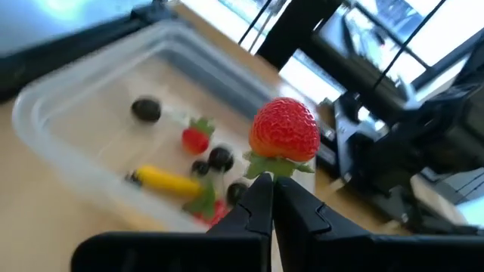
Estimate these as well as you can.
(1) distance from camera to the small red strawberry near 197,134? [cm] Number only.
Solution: 23.0
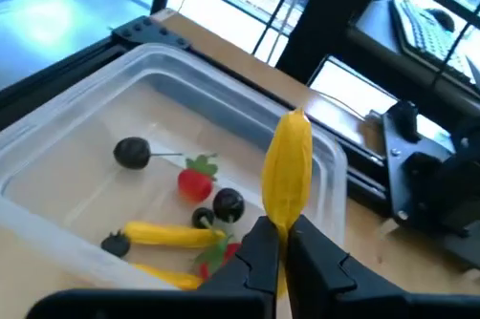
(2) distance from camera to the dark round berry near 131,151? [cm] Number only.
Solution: 22.6
